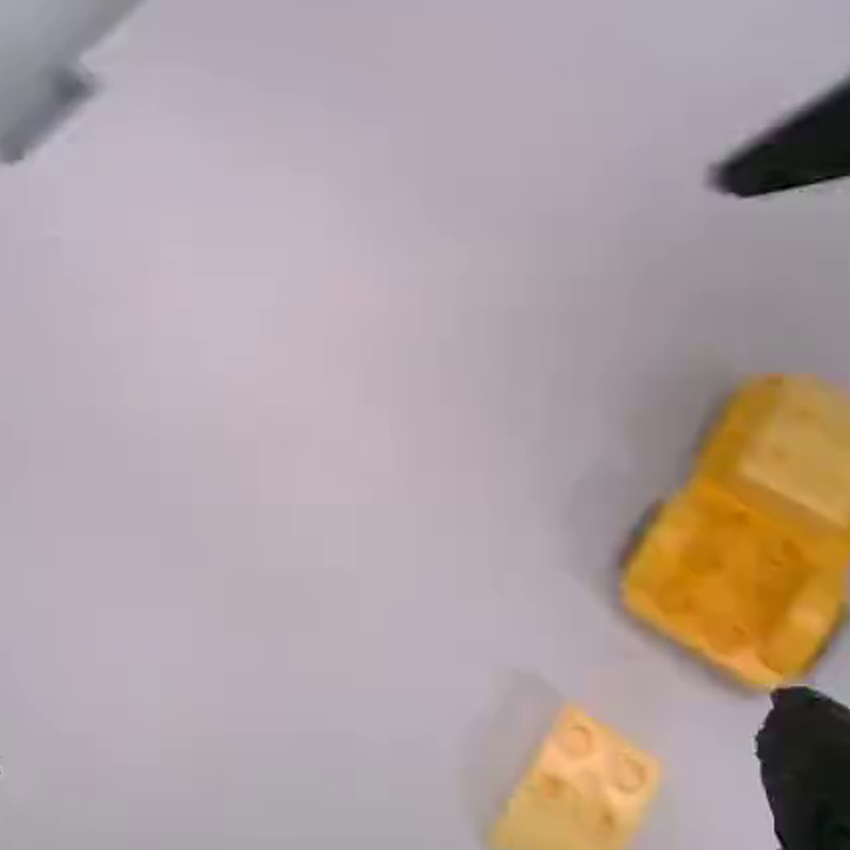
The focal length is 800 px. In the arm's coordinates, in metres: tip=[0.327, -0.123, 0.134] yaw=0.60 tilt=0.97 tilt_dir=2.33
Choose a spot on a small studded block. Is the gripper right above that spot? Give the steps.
Small studded block: pixel (580, 808)
Spot straight below the gripper: (497, 816)
Error right in the image ≈ 0.023 m
Error up in the image ≈ 0.001 m
Image right, in the arm's axes = (cos(yaw), sin(yaw)) = (cos(0.60), sin(0.60)) = (0.825, 0.565)
Image up, in the arm's axes = (-sin(yaw), cos(yaw)) = (-0.565, 0.825)
Move = error right × image right + error up × image up = 0.023 × (0.825, 0.565) + 0.001 × (-0.565, 0.825) = (0.018, 0.014) m
New position = tip + move = (0.327, -0.123) + (0.018, 0.014) = (0.345, -0.109) m
Distance to move = √(0.018² + 0.014²) = 0.023 m
Lined up (within 0.02 m)? 0.023 ≥ 0.02, so no
